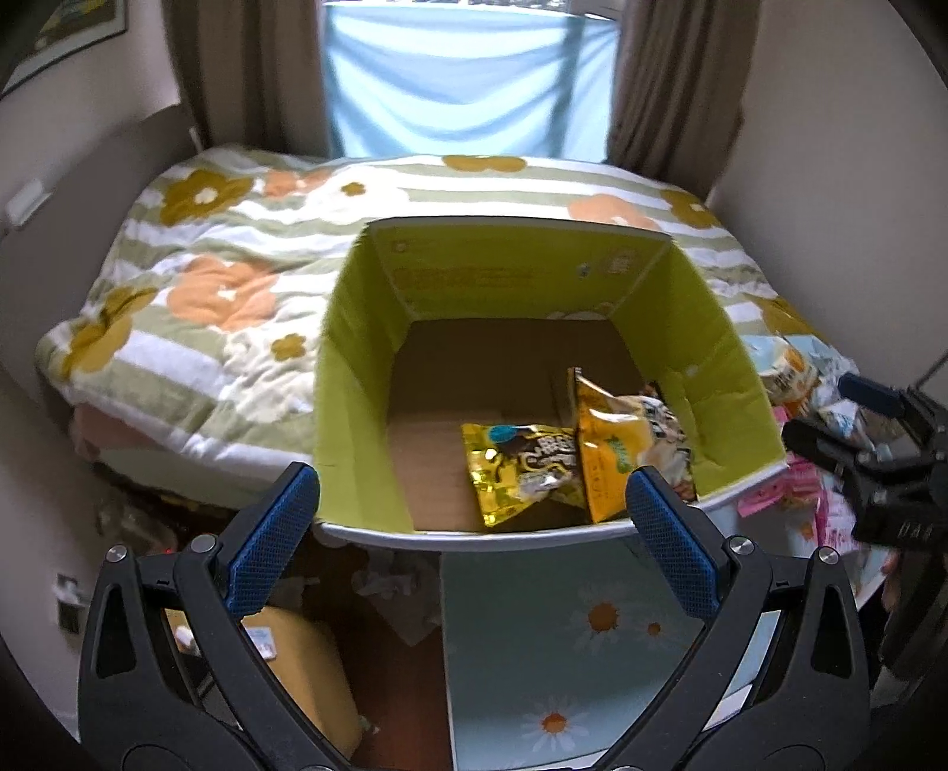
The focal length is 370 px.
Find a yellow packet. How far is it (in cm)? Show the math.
Position in the image: (515, 464)
Opposite edges: (470, 476), (576, 460)
Span in pixels = √((576 - 470)² + (476 - 460)²) = 107 px
Actual span ≈ 7.6 cm
Depth = focal length · actual span / span in pixels = 370 · 7.6 / 107 = 26.3 cm
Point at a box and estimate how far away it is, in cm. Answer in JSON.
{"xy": [452, 322], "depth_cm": 34.7}
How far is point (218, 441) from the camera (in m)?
0.45
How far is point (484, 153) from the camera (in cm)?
105.8
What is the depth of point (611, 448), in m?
0.23
